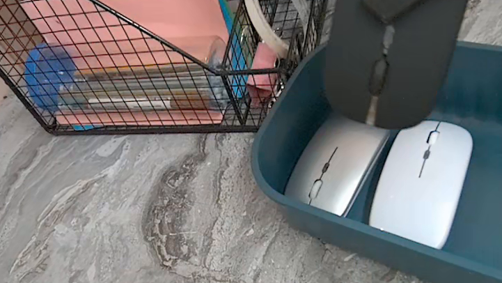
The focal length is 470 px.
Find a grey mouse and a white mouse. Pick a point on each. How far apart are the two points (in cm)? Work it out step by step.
Grey mouse: at (344, 148), depth ~ 37.2 cm
White mouse: at (418, 192), depth ~ 33.3 cm
Gap in the image plane ~ 5.5 cm
Depth gap = 37.2 - 33.3 = 3.9 cm
Total distance = sqrt(gap in the image plane**2 + depth gap**2) = sqrt(5.5**2 + 3.9**2) = 6.7 cm
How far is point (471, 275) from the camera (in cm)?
26.7
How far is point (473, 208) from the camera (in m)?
0.34
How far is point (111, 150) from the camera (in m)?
0.49
